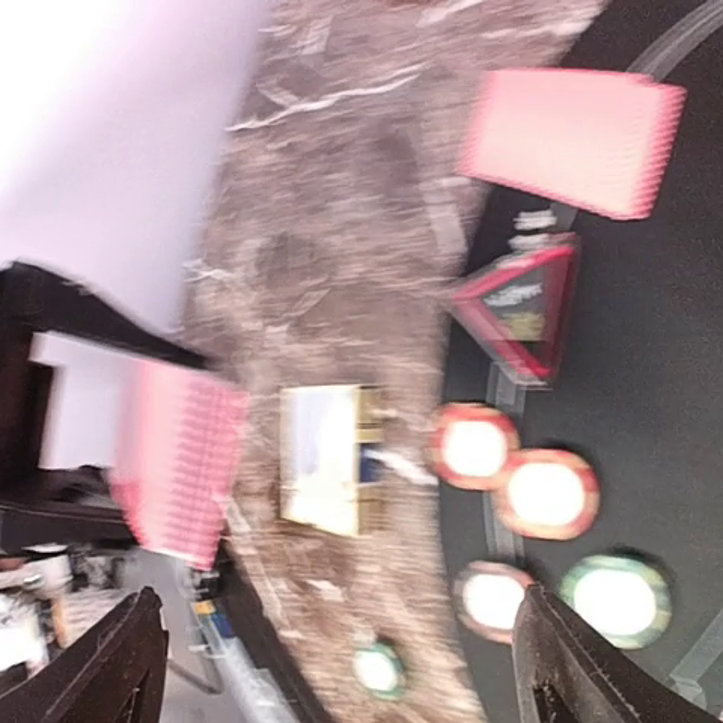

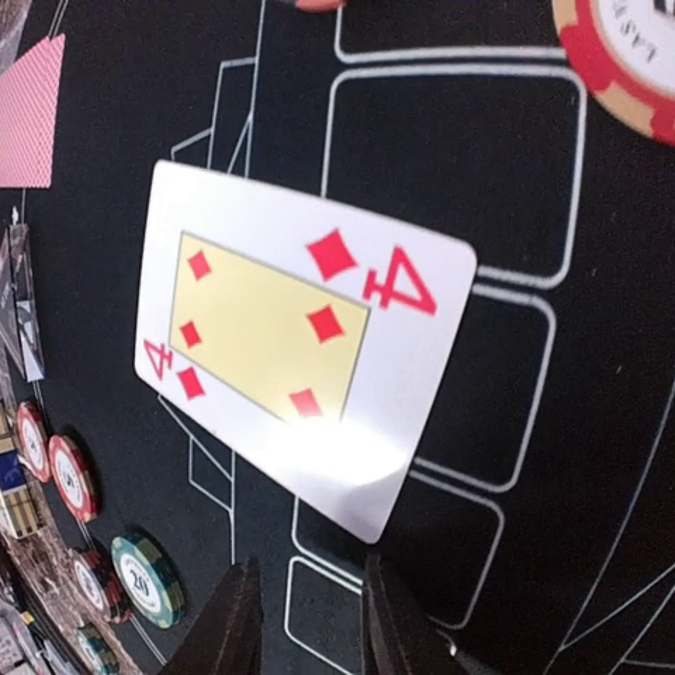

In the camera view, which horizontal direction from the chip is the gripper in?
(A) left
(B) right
(B) right
